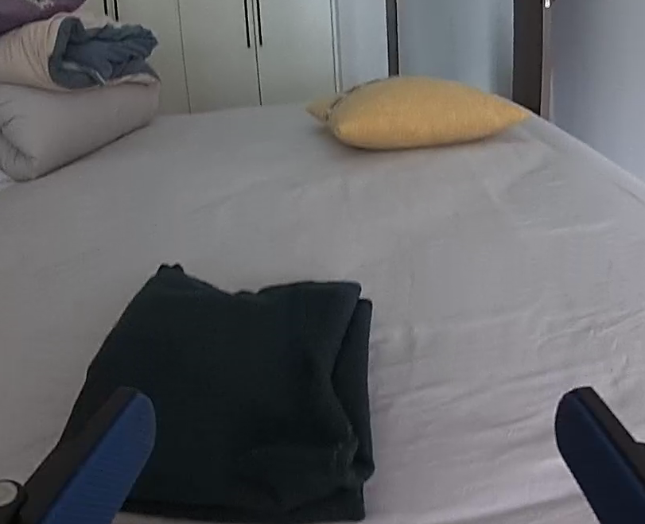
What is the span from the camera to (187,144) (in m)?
1.220

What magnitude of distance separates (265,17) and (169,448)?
2316 mm

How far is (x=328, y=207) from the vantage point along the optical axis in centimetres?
72.3

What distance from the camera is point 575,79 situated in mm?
2121

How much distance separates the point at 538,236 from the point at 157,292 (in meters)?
0.449

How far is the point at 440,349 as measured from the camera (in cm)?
40.9

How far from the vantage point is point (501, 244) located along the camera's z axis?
0.566m

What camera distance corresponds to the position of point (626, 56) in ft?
5.620

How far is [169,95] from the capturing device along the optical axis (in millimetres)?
2322

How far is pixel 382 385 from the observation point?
1.242 feet

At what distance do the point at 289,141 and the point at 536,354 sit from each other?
85.3 centimetres

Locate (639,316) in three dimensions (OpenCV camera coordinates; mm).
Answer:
(304, 55, 399)

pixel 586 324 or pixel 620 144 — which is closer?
pixel 586 324

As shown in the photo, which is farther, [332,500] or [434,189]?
[434,189]

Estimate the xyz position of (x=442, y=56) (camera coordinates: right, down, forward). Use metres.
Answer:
(0.781, -1.355, 2.959)

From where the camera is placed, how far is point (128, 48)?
1346mm

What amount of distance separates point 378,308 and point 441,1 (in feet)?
9.914

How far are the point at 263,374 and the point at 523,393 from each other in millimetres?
197

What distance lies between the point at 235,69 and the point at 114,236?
72.30 inches

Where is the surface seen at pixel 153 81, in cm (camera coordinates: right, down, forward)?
(-56.9, -59.6, 148.6)

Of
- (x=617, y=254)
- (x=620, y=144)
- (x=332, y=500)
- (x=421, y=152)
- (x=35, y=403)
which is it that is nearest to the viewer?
(x=332, y=500)

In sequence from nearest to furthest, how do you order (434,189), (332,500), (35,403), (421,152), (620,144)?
(332,500) < (35,403) < (434,189) < (421,152) < (620,144)

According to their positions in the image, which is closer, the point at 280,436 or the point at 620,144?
the point at 280,436
